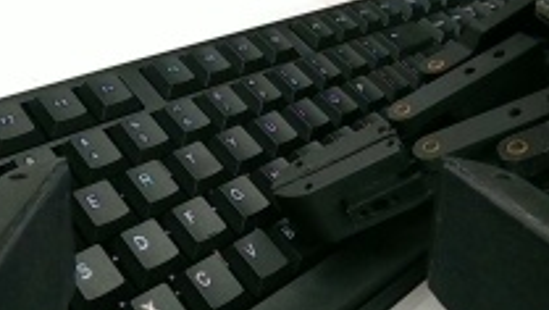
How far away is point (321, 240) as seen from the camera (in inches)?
7.27

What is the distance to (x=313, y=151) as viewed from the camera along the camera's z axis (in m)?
0.212

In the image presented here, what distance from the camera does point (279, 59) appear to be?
0.820 ft

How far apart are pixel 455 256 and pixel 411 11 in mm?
249

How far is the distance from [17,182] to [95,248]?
72mm

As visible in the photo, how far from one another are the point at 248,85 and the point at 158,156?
2.11 inches

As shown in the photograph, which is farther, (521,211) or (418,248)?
(418,248)

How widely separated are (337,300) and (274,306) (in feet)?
0.070

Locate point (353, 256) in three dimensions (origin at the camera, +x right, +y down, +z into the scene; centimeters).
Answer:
(2.5, 3.3, 18.9)

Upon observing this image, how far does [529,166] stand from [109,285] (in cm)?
11.4

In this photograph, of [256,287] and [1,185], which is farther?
[256,287]

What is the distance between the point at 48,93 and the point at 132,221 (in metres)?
0.056

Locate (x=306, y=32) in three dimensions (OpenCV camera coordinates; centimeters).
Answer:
(1.4, -5.7, 27.0)

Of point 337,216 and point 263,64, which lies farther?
point 263,64

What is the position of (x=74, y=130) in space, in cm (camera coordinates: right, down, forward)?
(-6.7, -0.8, 18.5)

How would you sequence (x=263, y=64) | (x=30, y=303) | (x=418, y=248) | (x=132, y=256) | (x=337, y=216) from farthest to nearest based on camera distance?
(x=263, y=64), (x=418, y=248), (x=337, y=216), (x=132, y=256), (x=30, y=303)

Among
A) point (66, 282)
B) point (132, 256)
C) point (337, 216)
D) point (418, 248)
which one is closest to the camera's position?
point (66, 282)

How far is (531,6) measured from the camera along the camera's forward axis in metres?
0.188

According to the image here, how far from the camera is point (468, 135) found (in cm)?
16.5

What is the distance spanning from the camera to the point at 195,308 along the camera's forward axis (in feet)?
0.519

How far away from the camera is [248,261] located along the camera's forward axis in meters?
0.171

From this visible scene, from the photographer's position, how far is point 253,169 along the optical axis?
20.3 centimetres

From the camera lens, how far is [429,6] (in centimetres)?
33.2
